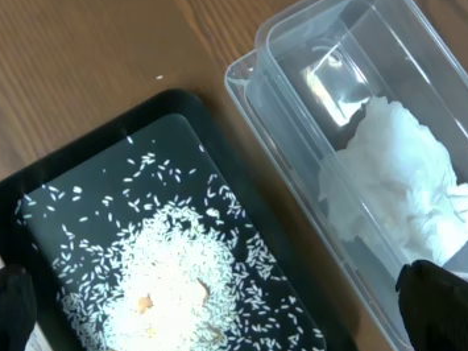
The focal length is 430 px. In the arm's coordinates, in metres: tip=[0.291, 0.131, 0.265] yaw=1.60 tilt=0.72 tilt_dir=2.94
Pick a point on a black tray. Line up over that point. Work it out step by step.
Black tray: at (86, 165)
Spot straight below the gripper: (148, 250)
Gap right in the image ~ -0.056 m
Gap up in the image ~ 0.071 m
Image right, in the arm's axes = (cos(yaw), sin(yaw)) = (cos(1.60), sin(1.60)) = (-0.029, 1.000)
Image up, in the arm's axes = (-sin(yaw), cos(yaw)) = (-1.000, -0.029)
Move = gap right * image right + gap up * image up = -0.056 * (-0.029, 1.000) + 0.071 * (-1.000, -0.029) = (-0.069, -0.058) m
New position = tip + move = (0.291, 0.131) + (-0.069, -0.058) = (0.222, 0.073) m
Distance to move = sqrt((-0.069)**2 + (-0.058)**2) = 0.090 m
Lined up to begin with (within 0.02 m)? 0.090 >= 0.02, so no
